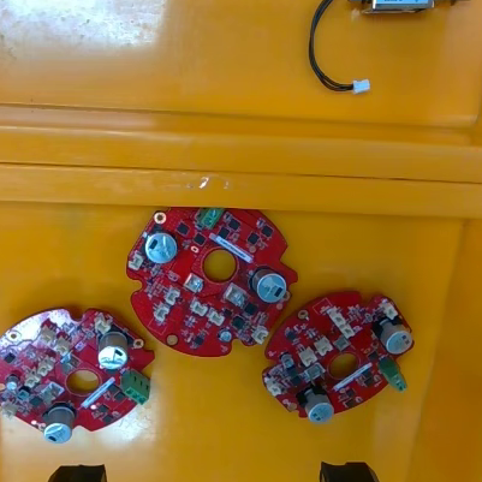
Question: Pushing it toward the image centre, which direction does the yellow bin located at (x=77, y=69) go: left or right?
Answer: right

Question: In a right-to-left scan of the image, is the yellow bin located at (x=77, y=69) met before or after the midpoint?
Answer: after

